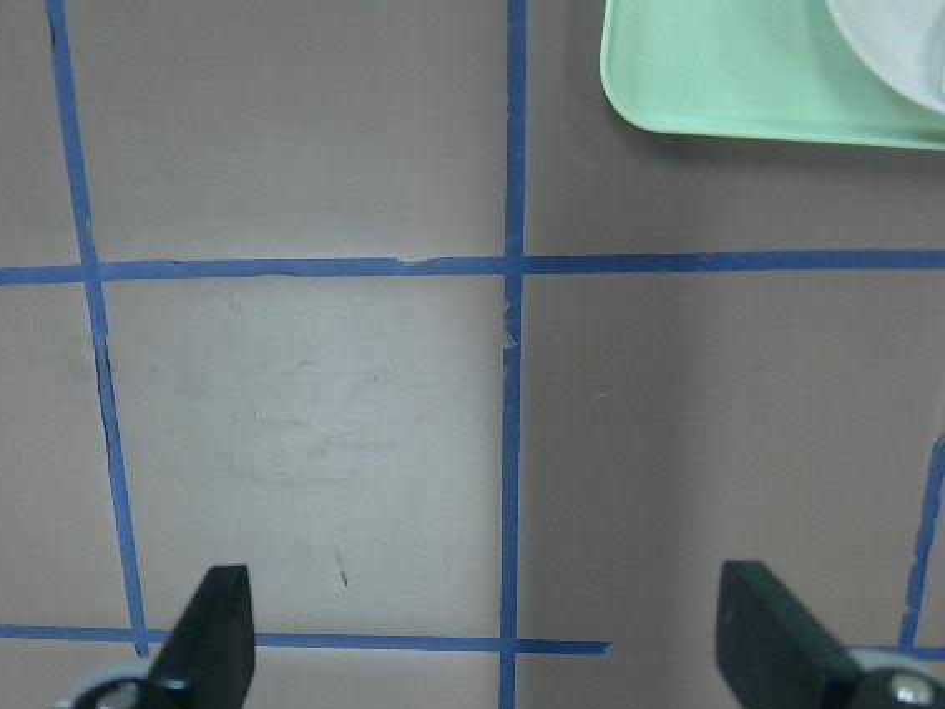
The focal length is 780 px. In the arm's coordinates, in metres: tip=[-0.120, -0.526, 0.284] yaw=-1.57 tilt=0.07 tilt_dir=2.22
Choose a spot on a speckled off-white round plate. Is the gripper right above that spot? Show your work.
Speckled off-white round plate: at (896, 34)
Going straight down, the gripper lands at: (487, 340)
Error right in the image: about 0.199 m
Error up in the image: about 0.151 m
Image right, in the arm's axes = (cos(yaw), sin(yaw)) = (cos(-1.57), sin(-1.57)) = (0.001, -1.000)
Image up, in the arm's axes = (-sin(yaw), cos(yaw)) = (1.000, 0.001)
Move = error right * image right + error up * image up = 0.199 * (0.001, -1.000) + 0.151 * (1.000, 0.001) = (0.151, -0.199) m
Target = tip + move = (-0.120, -0.526) + (0.151, -0.199) = (0.031, -0.725) m
Length of the move = sqrt(0.151^2 + (-0.199)^2) = 0.250 m
Lined up (within 0.02 m)? 0.250 >= 0.02, so no
